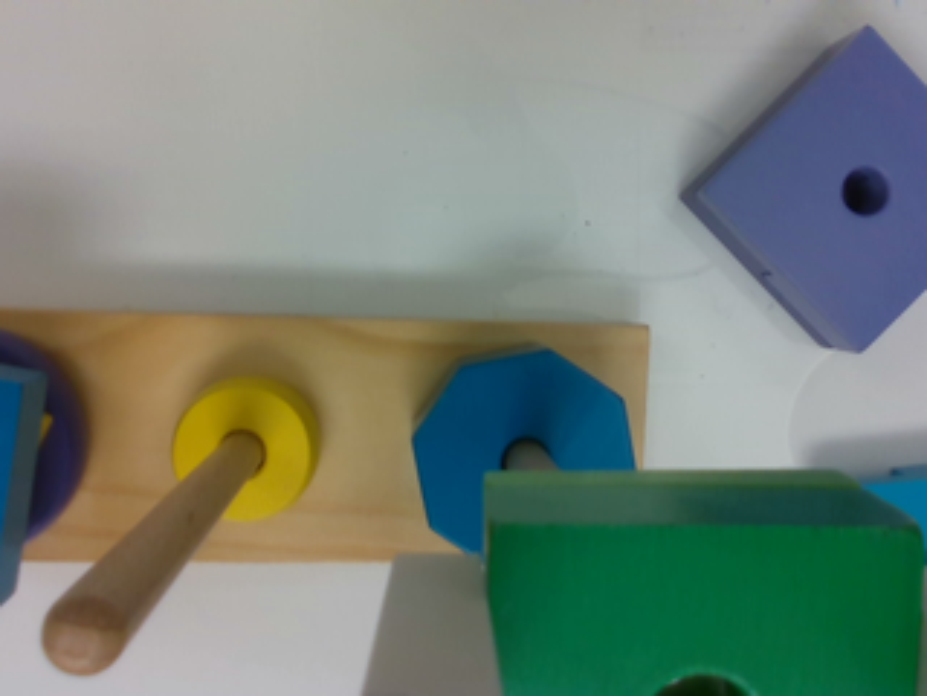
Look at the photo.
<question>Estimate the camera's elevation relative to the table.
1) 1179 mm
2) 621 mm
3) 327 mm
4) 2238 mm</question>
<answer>3</answer>
